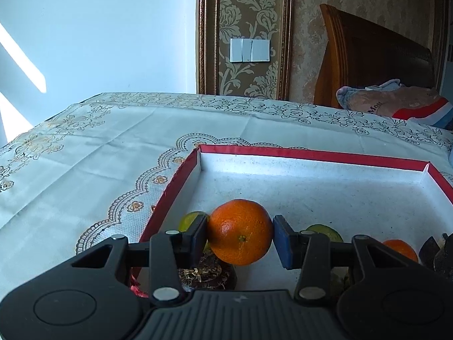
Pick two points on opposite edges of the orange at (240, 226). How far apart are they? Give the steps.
Real size ≈ 3.9 cm
Endpoints: (240, 199), (240, 265)
Apparent size = 265 - 199 = 66 px
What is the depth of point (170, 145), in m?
0.37
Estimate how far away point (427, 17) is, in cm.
164.5
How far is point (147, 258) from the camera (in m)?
0.09
